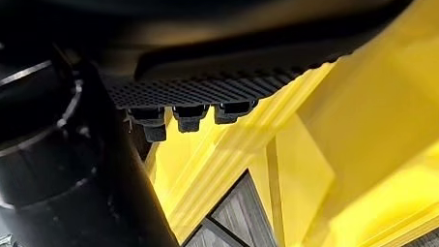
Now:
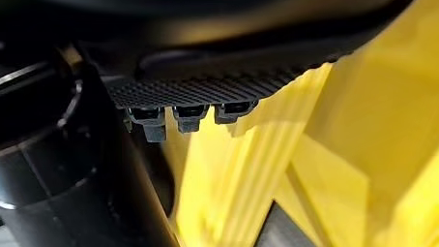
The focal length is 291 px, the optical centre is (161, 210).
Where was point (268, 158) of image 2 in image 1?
[252, 131]
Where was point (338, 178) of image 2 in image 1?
[309, 167]
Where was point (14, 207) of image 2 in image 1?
on the gripper
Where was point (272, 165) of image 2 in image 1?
[253, 139]
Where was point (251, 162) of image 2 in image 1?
[235, 130]
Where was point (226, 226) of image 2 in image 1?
[193, 184]
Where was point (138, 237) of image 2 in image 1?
on the gripper
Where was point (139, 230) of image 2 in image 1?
on the gripper
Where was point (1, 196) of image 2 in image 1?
on the gripper
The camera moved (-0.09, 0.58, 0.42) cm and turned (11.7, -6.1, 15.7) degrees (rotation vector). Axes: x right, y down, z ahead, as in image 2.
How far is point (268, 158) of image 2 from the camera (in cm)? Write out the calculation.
Match in image 1: (252, 131)
Lens distortion: small
With the camera's turn undone = (252, 131) rotated by (-11.7, 6.1, -15.7) degrees = (265, 165)
Shift in y = 165 − 158 = 7 px, too small to triangulate
Depth ≈ 27.0 cm
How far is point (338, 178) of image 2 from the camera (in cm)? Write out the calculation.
Match in image 1: (309, 167)
Lens distortion: small
With the camera's turn undone = (309, 167) rotated by (-11.7, 6.1, -15.7) degrees = (336, 181)
Shift in y = 181 − 178 = 3 px, too small to triangulate
Depth ≈ 59.6 cm
